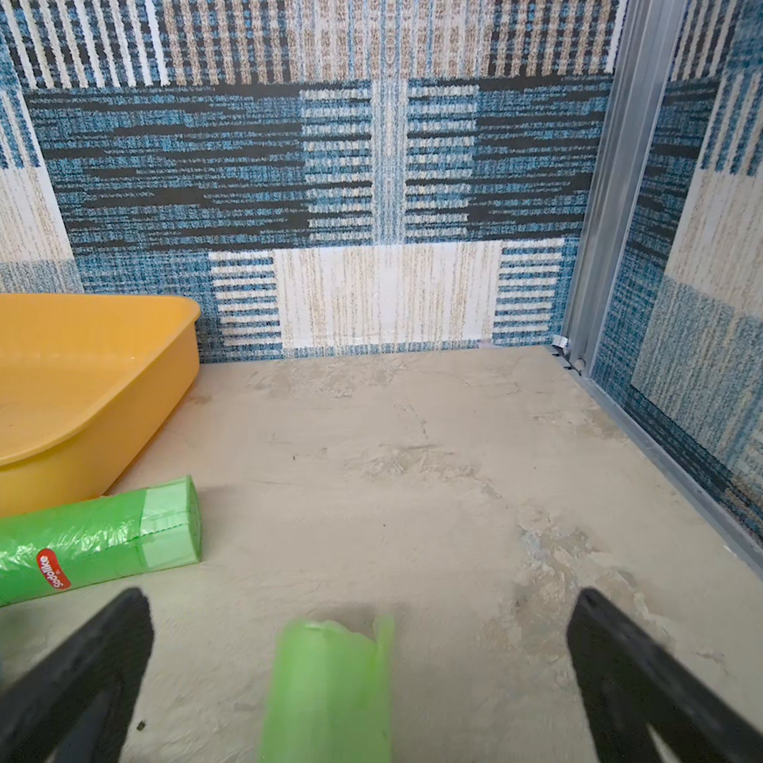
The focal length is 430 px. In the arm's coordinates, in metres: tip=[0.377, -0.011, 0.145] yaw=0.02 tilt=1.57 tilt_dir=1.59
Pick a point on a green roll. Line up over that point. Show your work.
Green roll: pixel (325, 687)
Spot straight below the gripper: below the image
Offset right in the image ≈ -0.017 m
Offset up in the image ≈ 0.034 m
Image right, in the arm's axes = (cos(yaw), sin(yaw)) = (cos(0.02), sin(0.02)) = (1.000, 0.020)
Image up, in the arm's axes = (-sin(yaw), cos(yaw)) = (-0.020, 1.000)
Move = offset right × image right + offset up × image up = -0.017 × (1.000, 0.020) + 0.034 × (-0.020, 1.000) = (-0.018, 0.034) m
Target = tip + move = (0.377, -0.011) + (-0.018, 0.034) = (0.359, 0.023) m
Distance to move = √((-0.018)² + 0.034²) = 0.038 m
Already lined up (within 0.02 m)? 0.038 ≥ 0.02, so no
